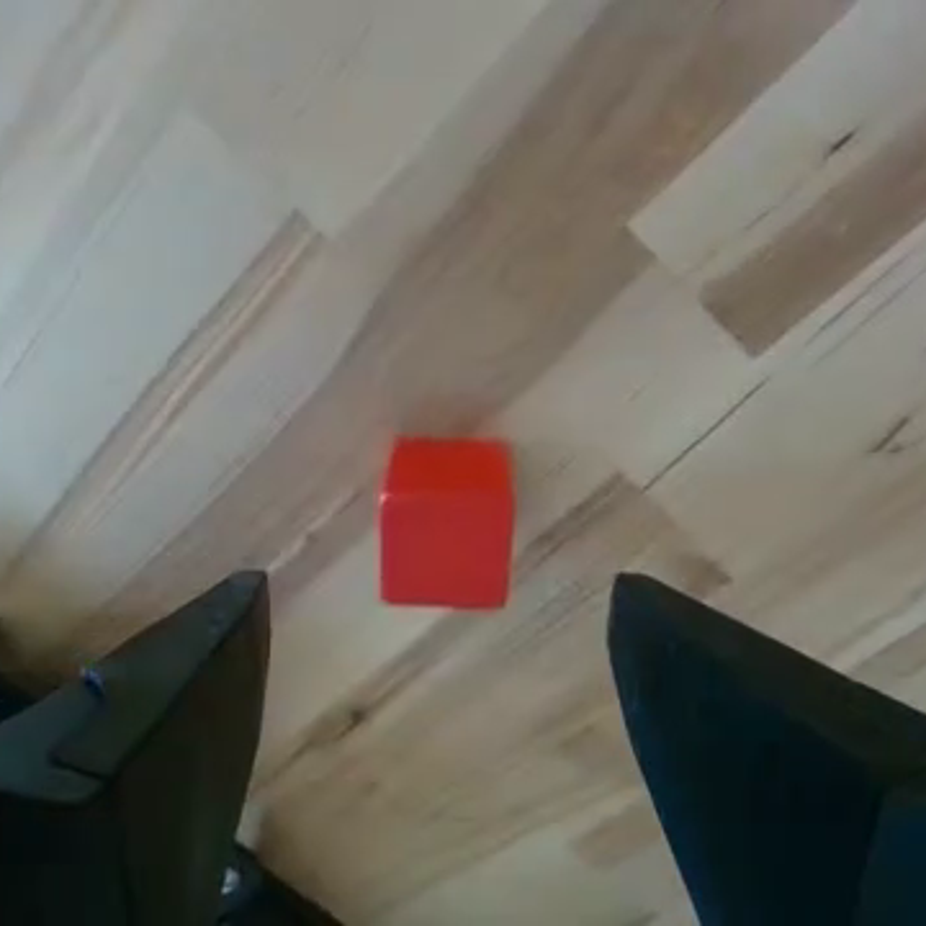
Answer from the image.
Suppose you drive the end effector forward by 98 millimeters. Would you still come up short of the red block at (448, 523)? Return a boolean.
False
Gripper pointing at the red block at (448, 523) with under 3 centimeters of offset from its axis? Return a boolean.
True
